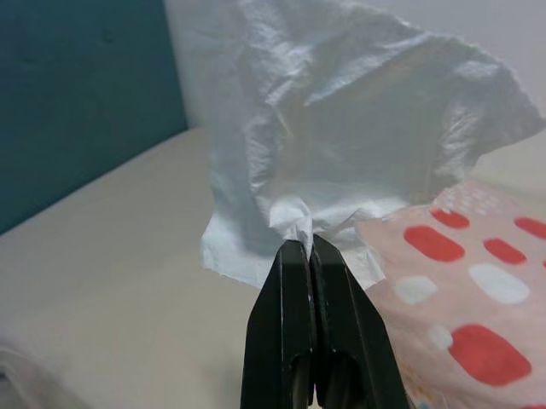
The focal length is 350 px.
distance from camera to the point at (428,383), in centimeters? I'd estimate 35.6 centimeters.
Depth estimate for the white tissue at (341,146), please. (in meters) Maybe 0.112 meters.
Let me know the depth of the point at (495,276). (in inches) That's 14.9 inches.
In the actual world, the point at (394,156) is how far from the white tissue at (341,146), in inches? My estimate is 0.7 inches.
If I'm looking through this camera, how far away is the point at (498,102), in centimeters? The camera is 9.6 centimeters from the point at (498,102).
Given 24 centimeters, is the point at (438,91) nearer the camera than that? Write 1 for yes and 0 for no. 1
